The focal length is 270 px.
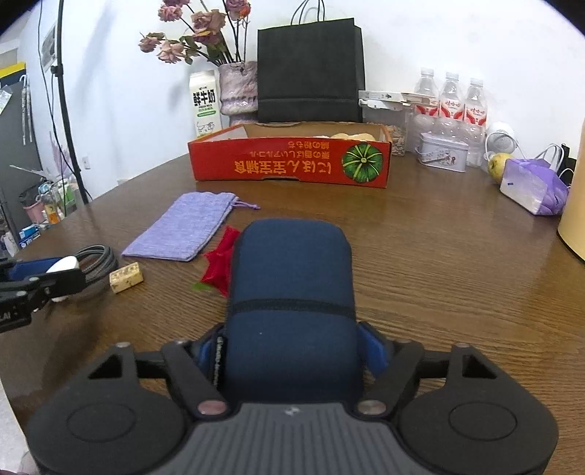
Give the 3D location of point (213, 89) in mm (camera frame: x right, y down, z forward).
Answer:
(-208, -456, 584)

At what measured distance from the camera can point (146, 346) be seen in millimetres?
161

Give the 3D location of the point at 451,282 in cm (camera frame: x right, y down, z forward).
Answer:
(13.3, 1.6, 20.1)

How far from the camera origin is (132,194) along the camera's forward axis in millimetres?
435

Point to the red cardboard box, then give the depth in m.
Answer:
(290, 162), 0.383 m

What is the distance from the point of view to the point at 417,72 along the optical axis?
1.592ft

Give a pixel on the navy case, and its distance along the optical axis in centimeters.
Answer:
[292,277], 14.1 centimeters

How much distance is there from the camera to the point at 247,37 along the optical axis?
0.576m

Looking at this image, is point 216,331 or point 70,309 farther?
point 70,309

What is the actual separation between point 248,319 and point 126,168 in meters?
1.356

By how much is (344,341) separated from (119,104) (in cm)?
136.4

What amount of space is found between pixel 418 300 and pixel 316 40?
584mm

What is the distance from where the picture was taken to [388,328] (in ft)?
0.555

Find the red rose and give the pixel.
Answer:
(219, 264)

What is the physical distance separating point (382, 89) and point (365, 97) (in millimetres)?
100

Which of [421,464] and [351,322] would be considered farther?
[351,322]

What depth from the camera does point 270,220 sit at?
0.547 feet

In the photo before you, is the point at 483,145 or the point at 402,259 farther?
the point at 483,145

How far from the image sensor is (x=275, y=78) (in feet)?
1.771

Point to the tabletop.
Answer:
(438, 263)

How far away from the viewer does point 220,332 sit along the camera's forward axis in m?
0.131
